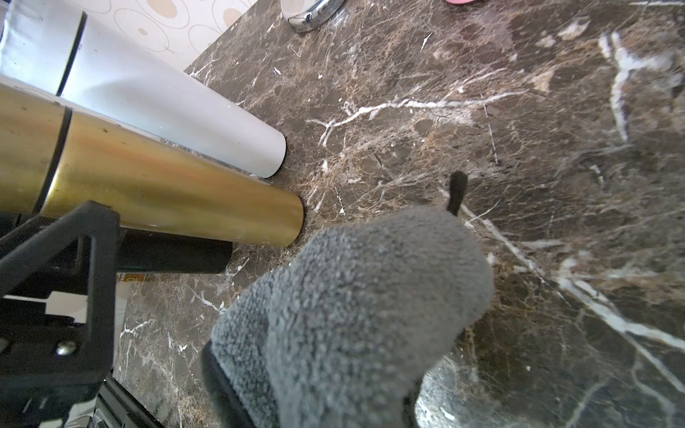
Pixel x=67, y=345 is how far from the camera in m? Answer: 0.116 m
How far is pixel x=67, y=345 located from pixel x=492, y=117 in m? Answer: 0.290 m
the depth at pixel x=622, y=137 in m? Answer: 0.143 m
